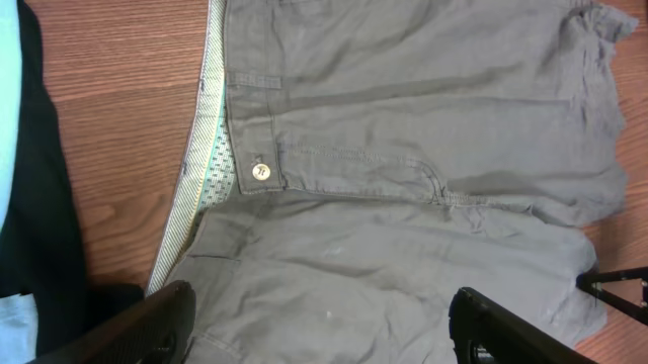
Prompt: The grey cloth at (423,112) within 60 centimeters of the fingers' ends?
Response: yes

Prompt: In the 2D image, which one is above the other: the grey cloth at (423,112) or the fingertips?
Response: the grey cloth at (423,112)

